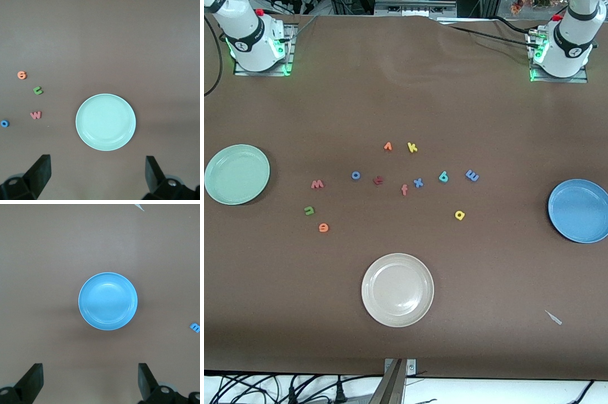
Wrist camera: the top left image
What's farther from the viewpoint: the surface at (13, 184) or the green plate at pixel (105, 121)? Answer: green plate at pixel (105, 121)
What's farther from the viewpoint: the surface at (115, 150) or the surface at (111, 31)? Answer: surface at (115, 150)
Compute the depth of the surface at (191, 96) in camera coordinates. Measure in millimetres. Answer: 508
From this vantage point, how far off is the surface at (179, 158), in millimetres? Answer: 554
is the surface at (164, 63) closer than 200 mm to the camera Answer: No
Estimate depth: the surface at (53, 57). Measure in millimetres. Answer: 526
